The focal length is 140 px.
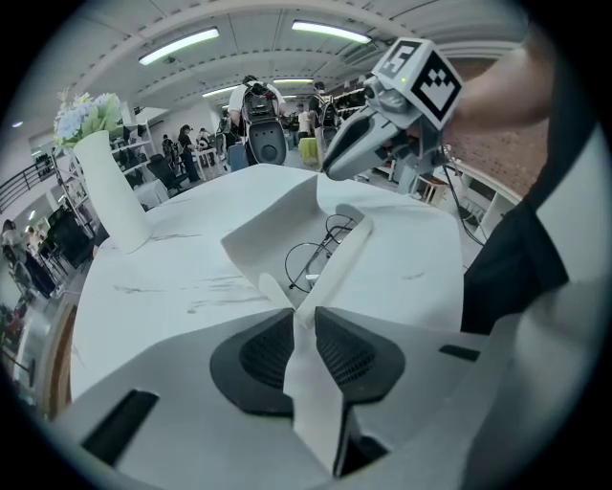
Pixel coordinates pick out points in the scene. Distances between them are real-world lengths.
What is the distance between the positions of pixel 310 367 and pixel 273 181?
1.350 feet

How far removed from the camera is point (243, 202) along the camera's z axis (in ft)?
0.983

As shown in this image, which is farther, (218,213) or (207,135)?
(207,135)

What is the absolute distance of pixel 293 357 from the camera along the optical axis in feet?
0.315

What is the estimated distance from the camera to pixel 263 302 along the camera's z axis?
5.04 inches

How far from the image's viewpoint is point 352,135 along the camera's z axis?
0.167 m

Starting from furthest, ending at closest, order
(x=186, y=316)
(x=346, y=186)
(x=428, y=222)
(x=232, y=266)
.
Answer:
(x=346, y=186) → (x=428, y=222) → (x=232, y=266) → (x=186, y=316)

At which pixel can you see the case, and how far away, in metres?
(278,231), 0.156 metres

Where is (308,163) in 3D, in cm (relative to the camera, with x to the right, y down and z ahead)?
(14.9, -202.2, 350.5)

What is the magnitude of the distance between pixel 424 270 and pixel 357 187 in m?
0.252

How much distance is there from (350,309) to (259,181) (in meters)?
0.404

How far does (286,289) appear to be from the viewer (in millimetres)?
132

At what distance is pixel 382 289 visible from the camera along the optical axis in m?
0.135

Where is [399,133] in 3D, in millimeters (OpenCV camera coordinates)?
(104, -115, 115)

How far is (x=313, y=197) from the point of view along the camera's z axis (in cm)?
20.7

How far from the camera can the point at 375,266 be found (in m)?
0.157

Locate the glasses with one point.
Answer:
[317, 256]

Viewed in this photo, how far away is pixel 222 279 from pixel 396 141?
257 millimetres

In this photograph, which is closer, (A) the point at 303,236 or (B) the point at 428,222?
(A) the point at 303,236
